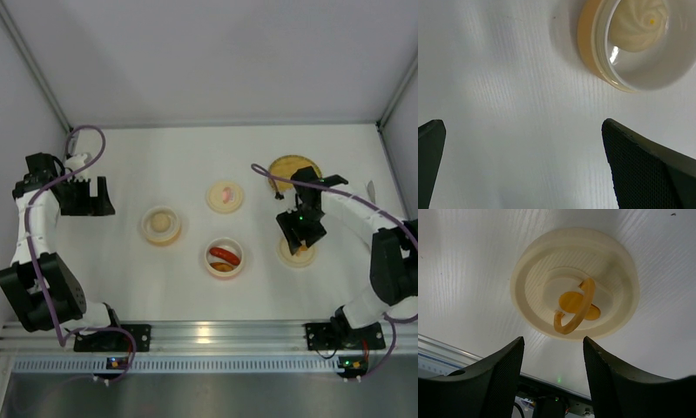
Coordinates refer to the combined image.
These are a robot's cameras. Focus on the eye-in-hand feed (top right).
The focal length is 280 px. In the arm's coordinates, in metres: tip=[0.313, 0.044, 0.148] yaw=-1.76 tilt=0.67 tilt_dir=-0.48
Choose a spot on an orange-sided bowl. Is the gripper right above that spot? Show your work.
Orange-sided bowl: at (685, 28)
Where the gripper would land: (492, 79)
Error right in the image ~ 0.187 m
Error up in the image ~ 0.051 m
Image right, in the arm's axes = (cos(yaw), sin(yaw)) = (cos(-1.76), sin(-1.76)) = (-0.188, -0.982)
Image up, in the arm's axes = (-sin(yaw), cos(yaw)) = (0.982, -0.188)
Move = error right * image right + error up * image up = 0.187 * (-0.188, -0.982) + 0.051 * (0.982, -0.188) = (0.015, -0.193) m
New position = tip + move = (0.313, 0.044) + (0.015, -0.193) = (0.328, -0.149) m
Length of the move = sqrt(0.015**2 + (-0.193)**2) = 0.194 m
Lined up (within 0.02 m)? 0.194 >= 0.02, so no
